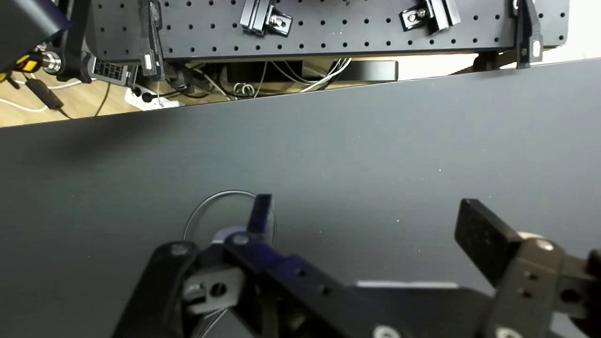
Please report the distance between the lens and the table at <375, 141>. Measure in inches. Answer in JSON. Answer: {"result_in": 20.4}
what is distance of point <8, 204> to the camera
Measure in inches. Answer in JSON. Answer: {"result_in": 20.6}
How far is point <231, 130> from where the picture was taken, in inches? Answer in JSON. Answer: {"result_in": 20.2}
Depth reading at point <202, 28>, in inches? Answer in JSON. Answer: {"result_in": 19.0}
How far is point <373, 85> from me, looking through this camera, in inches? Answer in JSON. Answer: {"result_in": 19.8}
